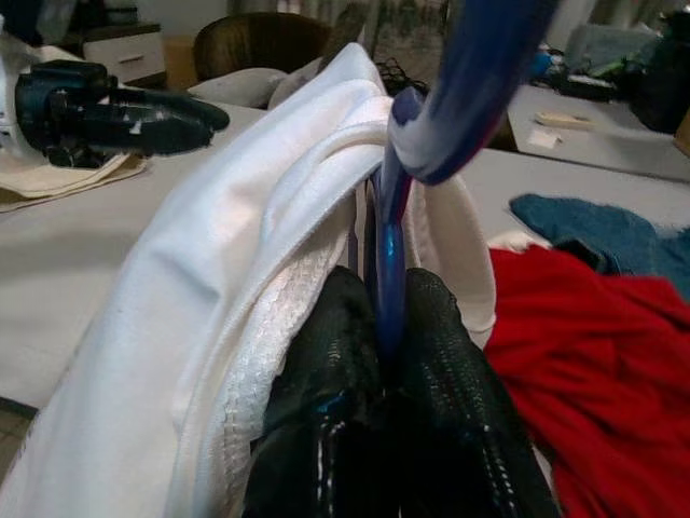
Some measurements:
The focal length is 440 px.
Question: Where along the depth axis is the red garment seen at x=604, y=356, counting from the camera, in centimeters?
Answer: 31.8 centimeters.

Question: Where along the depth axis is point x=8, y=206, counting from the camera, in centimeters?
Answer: 49.3 centimeters.

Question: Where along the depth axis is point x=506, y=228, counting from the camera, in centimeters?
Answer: 56.4 centimeters.

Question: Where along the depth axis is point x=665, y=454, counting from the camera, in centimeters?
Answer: 27.8 centimeters.

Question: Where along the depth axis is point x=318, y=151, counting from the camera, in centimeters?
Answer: 9.1 centimeters.

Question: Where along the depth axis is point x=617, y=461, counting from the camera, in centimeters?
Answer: 26.7 centimeters.

